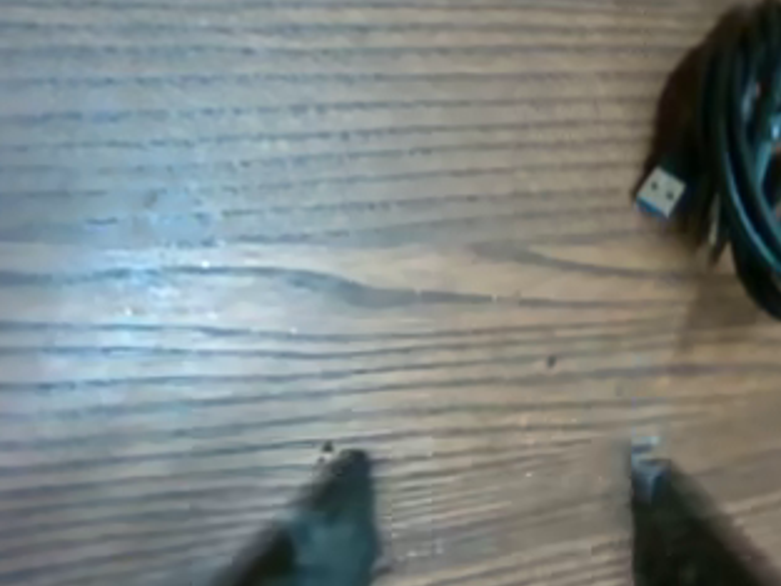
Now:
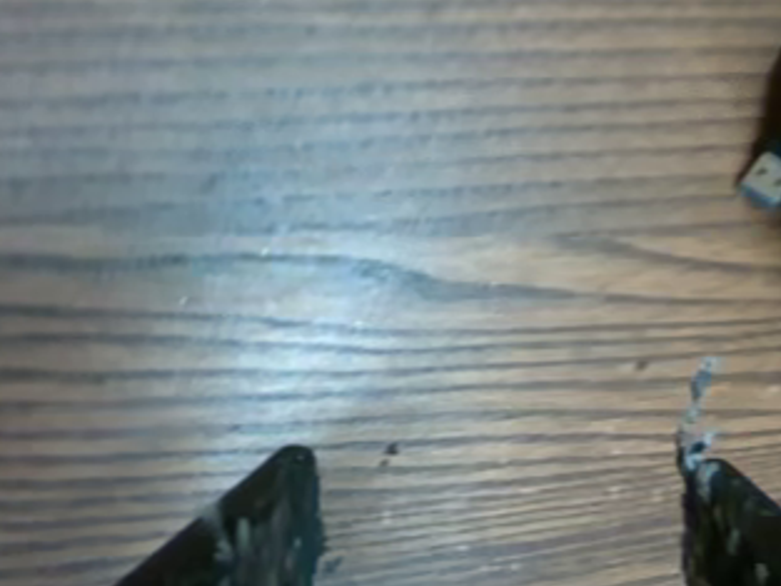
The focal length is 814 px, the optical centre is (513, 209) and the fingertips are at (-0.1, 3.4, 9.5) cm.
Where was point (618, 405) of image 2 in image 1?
[530, 399]
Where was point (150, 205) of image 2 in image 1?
[94, 221]
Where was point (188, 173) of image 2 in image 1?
[130, 189]
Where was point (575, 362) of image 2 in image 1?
[492, 361]
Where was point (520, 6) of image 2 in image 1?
[440, 32]
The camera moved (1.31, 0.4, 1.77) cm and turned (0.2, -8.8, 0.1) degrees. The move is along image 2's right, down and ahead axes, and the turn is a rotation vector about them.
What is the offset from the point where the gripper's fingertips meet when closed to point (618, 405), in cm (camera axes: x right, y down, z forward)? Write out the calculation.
In image 1: (530, 399)
Lens distortion: small
Corrected for the turn = (530, 399) rotated by (-0.2, 8.8, -0.1) degrees = (657, 405)
Shift in x = 657 - 618 = 39 px
Pixels from centre = 657 - 513 = 144 px
Depth = (focal length * move right - pixels from centre * move ahead) / shift = (814 * 1.31 - 144 * 1.77) / 39 = (1066.34 - 254.88) / 39 = 811.46 / 39 = 20.8 cm
Right of the camera = (x - centre x) * depth / focal length = (618 - 513) * 20.8 / 814 = 2.7 cm
Down from the camera = (y - centre y) * depth / focal length = (405 - 209) * 20.8 / 814 = 5.0 cm
From the fingertips = (right, down, depth) - fingertips = (2.7, 5.0, 20.8) - (-0.1, 3.4, 9.5) = (2.8, 1.6, 11.3) cm
Is that point where the fingertips would close? no
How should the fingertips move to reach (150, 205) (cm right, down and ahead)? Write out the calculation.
In image 1: (94, 221)
Lens distortion: small
Corrected for the turn = (94, 221) rotated by (-0.2, 8.8, -0.1) degrees = (242, 224)
Shift in x = 242 - 150 = 92 px
Pixels from centre = 242 - 513 = -271 px
Depth = (focal length * move right - pixels from centre * move ahead) / shift = (814 * 1.31 - (-271) * 1.77) / 92 = (1066.34 - (-479.67)) / 92 = 1546.01 / 92 = 16.8 cm
Right of the camera = (x - centre x) * depth / focal length = (150 - 513) * 16.8 / 814 = -7.5 cm
Down from the camera = (y - centre y) * depth / focal length = (205 - 209) * 16.8 / 814 = -0.1 cm
From the fingertips = (right, down, depth) - fingertips = (-7.5, -0.1, 16.8) - (-0.1, 3.4, 9.5) = (-7.4, -3.5, 7.3) cm
Is that point where the fingertips would close? no
